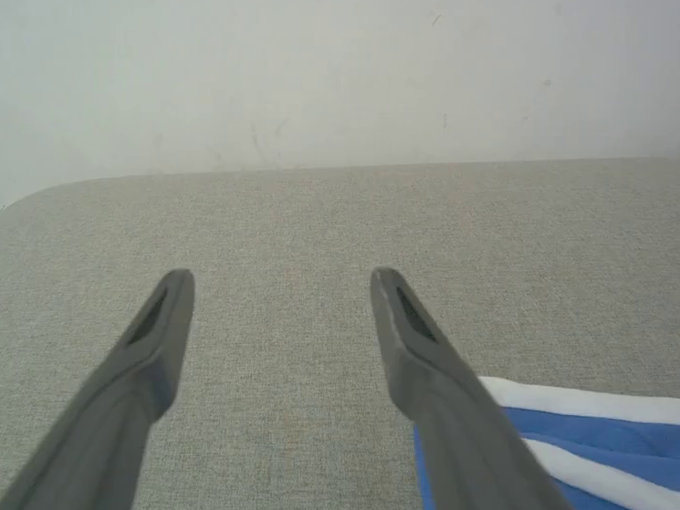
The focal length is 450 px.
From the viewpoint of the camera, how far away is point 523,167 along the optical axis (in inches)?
18.80

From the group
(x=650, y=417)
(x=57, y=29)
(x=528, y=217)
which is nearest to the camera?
(x=650, y=417)

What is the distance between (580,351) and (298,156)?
0.48 meters

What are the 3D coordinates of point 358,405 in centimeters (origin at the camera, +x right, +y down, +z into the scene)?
(1.0, 8.3, 24.9)

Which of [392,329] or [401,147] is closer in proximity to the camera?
[392,329]

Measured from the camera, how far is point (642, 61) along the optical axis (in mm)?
585

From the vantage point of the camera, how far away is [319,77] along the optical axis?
588 mm

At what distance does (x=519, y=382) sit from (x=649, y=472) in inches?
2.71

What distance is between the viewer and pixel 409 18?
54.8 centimetres

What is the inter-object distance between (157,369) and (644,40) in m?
0.70

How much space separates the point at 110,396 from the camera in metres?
0.07

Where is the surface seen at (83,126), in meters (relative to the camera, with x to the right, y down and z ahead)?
(-0.374, -0.188, 0.620)

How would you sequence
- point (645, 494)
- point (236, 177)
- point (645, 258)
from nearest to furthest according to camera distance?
point (645, 494) < point (645, 258) < point (236, 177)

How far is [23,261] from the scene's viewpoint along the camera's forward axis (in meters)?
0.38

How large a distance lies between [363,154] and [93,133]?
15.70 inches

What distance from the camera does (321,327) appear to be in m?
0.29

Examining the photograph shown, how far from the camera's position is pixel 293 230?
1.251ft

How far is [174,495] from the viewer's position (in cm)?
21.7

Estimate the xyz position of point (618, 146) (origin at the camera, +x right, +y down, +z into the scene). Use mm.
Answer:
(391, -153, 654)

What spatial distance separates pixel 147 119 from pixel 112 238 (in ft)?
0.97

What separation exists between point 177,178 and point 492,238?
1.117 feet

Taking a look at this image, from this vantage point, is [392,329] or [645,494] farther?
[645,494]

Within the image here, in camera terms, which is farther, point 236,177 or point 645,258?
point 236,177
